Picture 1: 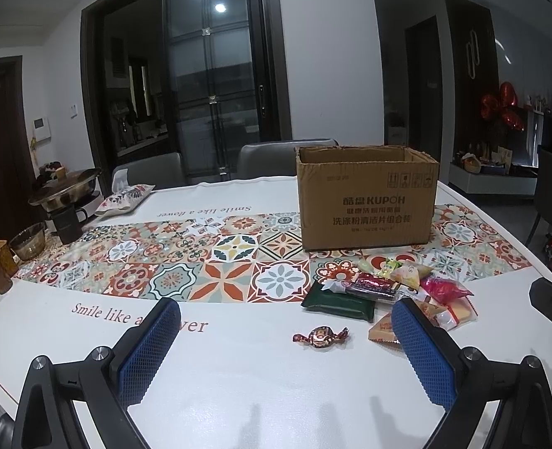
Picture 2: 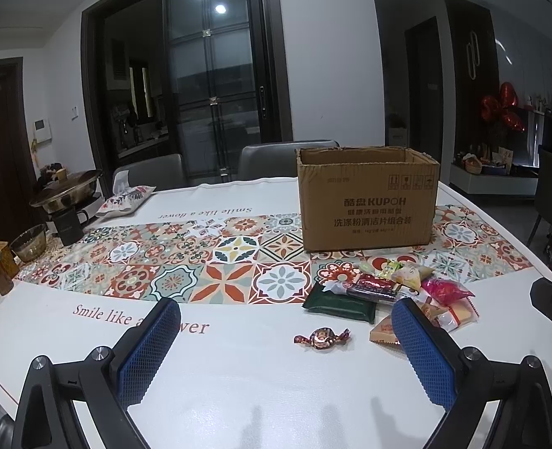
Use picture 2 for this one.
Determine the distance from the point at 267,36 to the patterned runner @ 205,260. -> ~1478 millimetres
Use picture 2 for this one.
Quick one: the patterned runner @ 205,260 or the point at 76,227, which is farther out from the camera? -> the point at 76,227
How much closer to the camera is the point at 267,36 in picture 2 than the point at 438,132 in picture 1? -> 1146 millimetres
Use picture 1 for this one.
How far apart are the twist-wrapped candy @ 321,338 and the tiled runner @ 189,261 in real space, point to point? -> ~287 millimetres
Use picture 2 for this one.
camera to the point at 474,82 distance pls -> ~1692 millimetres
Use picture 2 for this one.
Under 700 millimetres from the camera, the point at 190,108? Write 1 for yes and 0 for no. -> 0
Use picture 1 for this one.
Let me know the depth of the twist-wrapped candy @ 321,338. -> ~254 millimetres
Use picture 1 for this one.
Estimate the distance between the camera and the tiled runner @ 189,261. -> ~445 millimetres
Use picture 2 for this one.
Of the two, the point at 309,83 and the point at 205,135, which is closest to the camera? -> the point at 309,83
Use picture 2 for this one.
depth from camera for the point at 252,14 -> ~1219 millimetres
